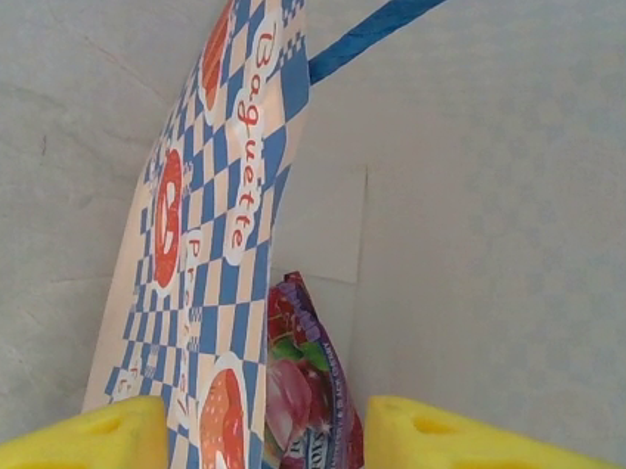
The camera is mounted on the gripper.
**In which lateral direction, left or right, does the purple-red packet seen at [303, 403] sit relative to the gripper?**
right

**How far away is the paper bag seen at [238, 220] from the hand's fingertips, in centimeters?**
~5.4 centimeters

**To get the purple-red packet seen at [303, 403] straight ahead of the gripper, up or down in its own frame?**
down

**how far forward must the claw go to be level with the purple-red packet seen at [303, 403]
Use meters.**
~0.185 meters

